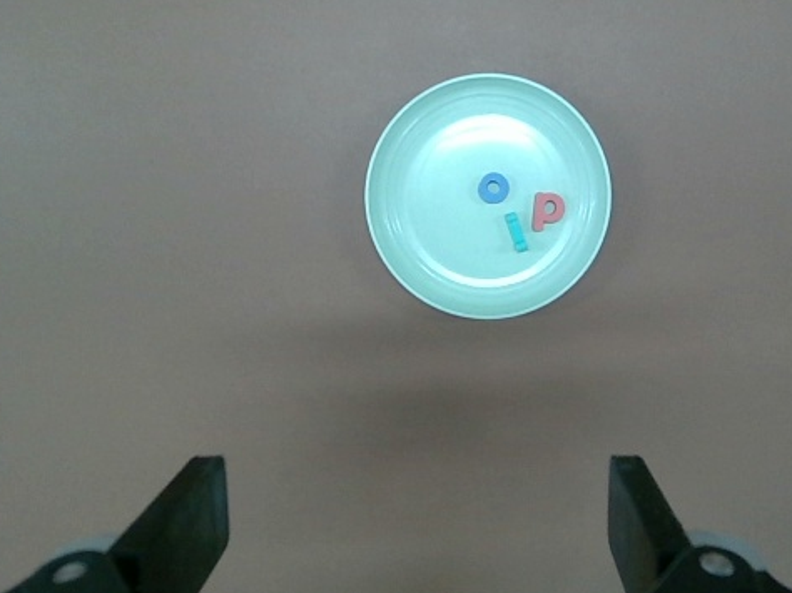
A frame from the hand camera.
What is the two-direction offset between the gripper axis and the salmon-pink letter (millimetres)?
right by 81 mm; up by 40 mm

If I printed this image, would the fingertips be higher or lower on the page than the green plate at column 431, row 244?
lower

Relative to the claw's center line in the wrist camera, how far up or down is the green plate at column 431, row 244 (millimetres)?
up by 12 mm

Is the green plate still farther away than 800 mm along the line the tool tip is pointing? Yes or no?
no

